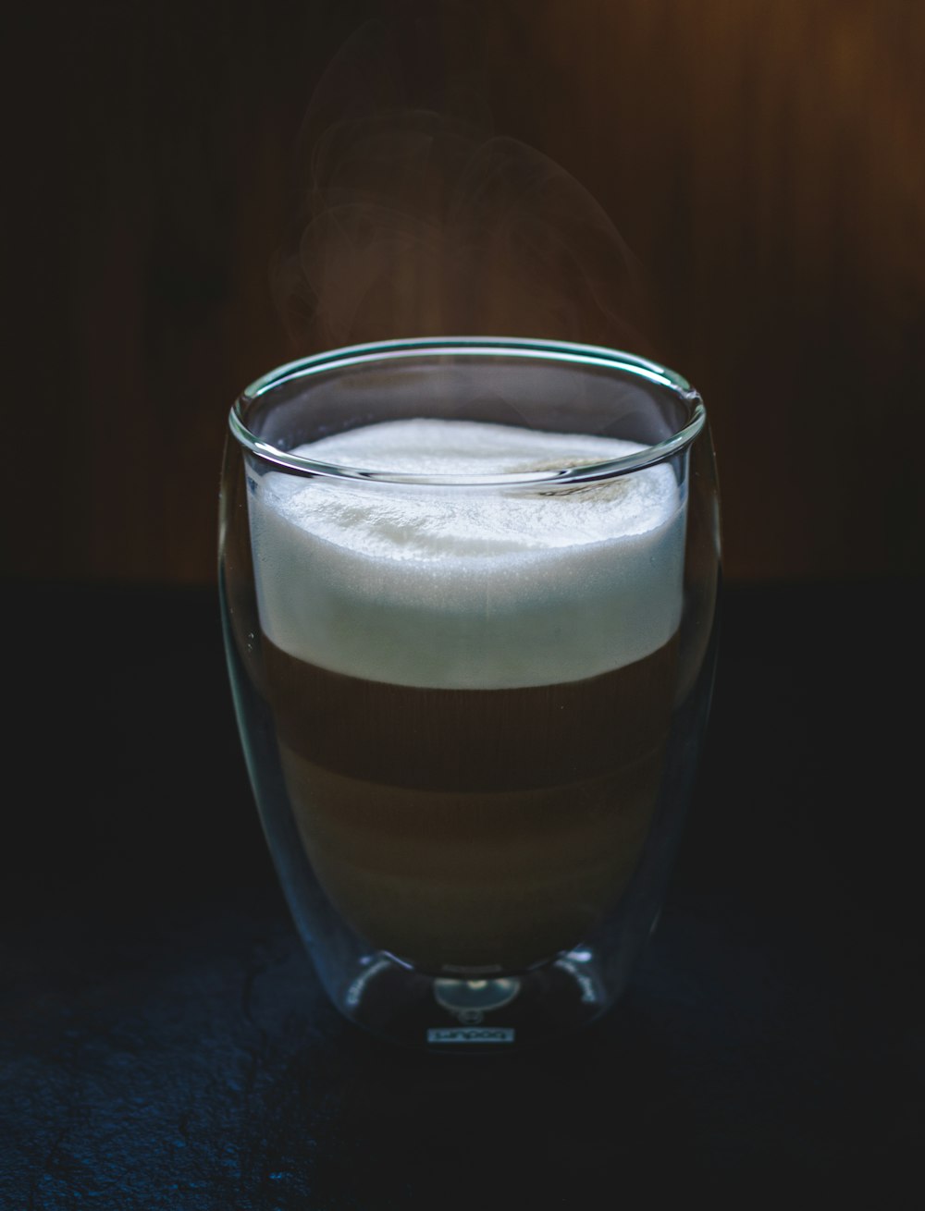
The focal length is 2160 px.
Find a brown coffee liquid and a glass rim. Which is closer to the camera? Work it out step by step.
Brown coffee liquid: pixel (474, 803), depth ≈ 36.0 cm
Glass rim: pixel (468, 351), depth ≈ 40.6 cm
Compare the depths: 36.0 < 40.6
Closer: brown coffee liquid
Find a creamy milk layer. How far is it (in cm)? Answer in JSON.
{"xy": [467, 561], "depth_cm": 34.6}
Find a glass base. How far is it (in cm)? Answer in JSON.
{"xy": [474, 1003], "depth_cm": 40.3}
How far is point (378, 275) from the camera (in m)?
0.573
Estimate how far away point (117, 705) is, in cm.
49.1
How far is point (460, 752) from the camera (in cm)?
35.6
